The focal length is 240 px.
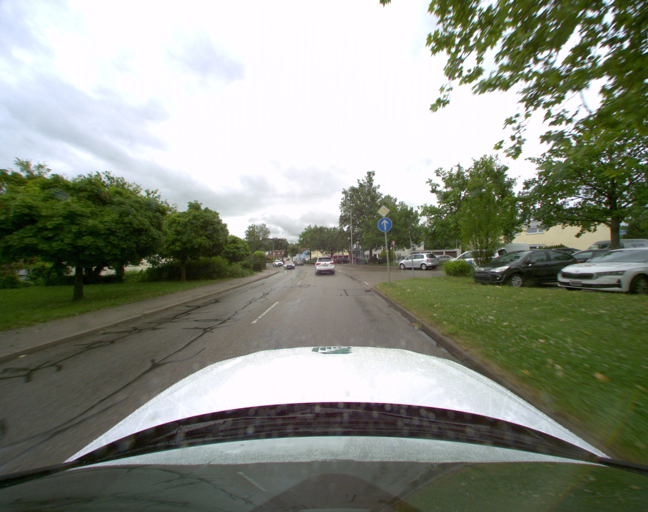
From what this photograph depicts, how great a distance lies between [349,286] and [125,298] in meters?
9.45

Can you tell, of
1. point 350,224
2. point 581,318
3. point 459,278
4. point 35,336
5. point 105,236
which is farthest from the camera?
point 350,224

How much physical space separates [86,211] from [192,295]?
483 centimetres

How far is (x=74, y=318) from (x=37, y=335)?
1683 mm

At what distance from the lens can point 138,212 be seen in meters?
9.68

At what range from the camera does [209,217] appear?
15.6 metres

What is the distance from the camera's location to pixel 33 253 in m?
8.15

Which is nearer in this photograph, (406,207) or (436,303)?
(436,303)

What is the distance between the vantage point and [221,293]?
11909 mm

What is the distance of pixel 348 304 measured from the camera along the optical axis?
7.77 m

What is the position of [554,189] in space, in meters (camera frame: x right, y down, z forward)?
(15.11, -4.32, 16.20)

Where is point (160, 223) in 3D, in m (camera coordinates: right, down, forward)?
(-7.45, -1.34, 10.76)

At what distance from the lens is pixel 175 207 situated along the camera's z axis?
59.1ft

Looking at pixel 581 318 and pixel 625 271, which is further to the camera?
pixel 625 271

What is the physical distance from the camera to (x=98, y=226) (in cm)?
844

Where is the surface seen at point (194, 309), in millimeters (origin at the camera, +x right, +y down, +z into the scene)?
(-4314, 1744, 7777)

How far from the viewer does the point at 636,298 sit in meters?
5.25

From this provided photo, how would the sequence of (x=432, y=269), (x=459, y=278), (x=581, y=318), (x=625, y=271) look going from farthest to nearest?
(x=432, y=269), (x=459, y=278), (x=625, y=271), (x=581, y=318)

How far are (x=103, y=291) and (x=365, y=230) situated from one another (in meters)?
27.2

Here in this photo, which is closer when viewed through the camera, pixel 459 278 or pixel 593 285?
pixel 593 285

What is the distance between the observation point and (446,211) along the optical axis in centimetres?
2559

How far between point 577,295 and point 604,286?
6.57 ft

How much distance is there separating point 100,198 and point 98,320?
5201 mm
